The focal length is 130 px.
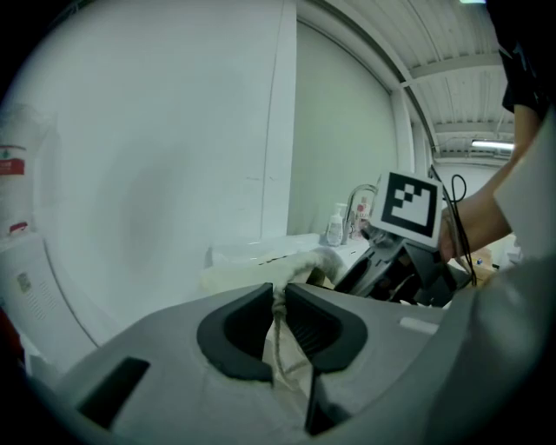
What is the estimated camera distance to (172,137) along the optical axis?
0.26 meters

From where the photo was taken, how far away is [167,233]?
300 millimetres

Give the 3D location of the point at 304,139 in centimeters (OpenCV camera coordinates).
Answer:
(13.1, -40.9, 59.3)

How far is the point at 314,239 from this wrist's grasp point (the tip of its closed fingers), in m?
0.41

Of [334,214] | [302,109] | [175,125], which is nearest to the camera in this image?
[175,125]

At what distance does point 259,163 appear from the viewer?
375mm

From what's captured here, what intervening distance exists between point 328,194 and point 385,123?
3.802 ft

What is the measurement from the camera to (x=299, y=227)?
660 millimetres

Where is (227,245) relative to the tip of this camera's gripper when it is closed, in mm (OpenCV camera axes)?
(-160, 21, 262)

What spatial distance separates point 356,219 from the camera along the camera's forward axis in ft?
1.86

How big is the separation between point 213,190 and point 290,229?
0.41 metres

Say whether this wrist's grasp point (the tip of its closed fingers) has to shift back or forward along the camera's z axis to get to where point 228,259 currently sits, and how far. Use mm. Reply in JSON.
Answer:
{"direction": "forward", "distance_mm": 228}

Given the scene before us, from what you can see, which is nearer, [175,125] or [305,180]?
[175,125]

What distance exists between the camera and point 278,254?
0.40 metres

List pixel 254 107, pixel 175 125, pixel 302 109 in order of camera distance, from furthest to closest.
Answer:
1. pixel 302 109
2. pixel 254 107
3. pixel 175 125

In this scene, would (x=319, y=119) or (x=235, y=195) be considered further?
(x=319, y=119)

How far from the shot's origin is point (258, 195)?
39.3 centimetres

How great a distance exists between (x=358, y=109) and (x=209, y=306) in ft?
4.32

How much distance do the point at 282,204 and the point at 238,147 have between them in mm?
224

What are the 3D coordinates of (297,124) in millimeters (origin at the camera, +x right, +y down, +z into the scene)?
(95, -477, 565)

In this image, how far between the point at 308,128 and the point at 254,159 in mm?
441

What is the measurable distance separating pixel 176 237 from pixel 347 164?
94.9cm

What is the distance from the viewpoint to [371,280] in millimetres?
108

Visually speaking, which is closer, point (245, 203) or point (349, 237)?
point (245, 203)

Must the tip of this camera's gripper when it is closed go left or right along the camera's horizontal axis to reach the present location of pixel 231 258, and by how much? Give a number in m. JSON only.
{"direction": "left", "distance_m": 0.138}

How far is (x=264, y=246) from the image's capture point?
0.41 meters

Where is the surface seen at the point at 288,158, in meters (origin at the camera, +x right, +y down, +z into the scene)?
(0.035, -0.206, 0.411)
